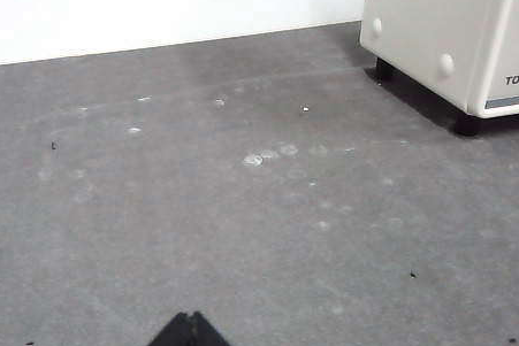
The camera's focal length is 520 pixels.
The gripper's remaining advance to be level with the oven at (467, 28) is 308 millimetres.
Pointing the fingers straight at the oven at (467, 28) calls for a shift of 211 millimetres to the right and 72 millimetres up.
